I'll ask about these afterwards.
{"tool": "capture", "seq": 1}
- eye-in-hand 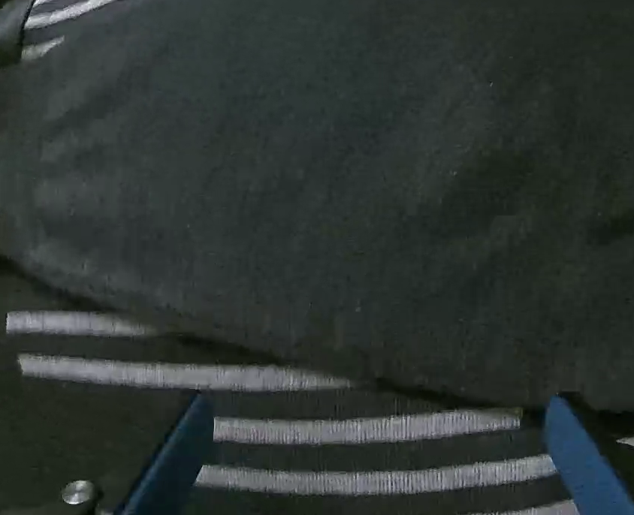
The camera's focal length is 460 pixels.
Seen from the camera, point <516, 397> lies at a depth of 13 centimeters.
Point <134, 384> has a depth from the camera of 17 centimeters.
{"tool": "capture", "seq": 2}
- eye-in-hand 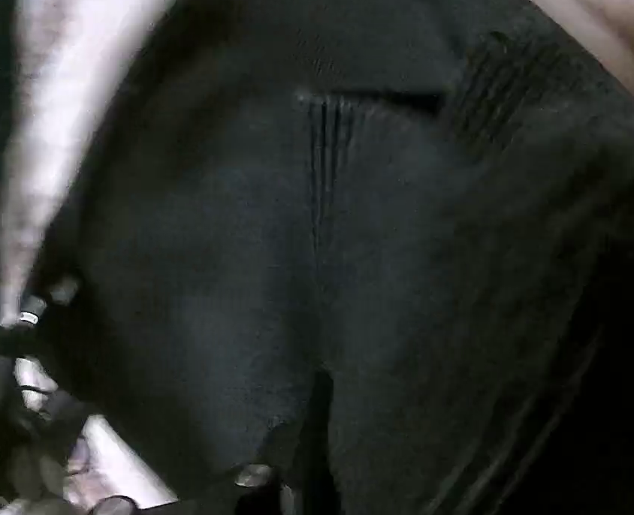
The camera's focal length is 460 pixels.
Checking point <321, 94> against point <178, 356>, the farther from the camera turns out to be point <178, 356>.
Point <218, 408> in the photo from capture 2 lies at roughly 22 centimeters from the camera.
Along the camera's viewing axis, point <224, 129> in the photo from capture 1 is 17 centimeters out.
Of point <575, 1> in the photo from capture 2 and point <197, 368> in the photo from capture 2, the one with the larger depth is point <197, 368> in the photo from capture 2.
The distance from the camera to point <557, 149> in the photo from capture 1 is 13 centimeters.
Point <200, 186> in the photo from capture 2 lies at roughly 21 centimeters from the camera.
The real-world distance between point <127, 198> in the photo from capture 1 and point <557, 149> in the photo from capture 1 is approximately 16 centimeters.
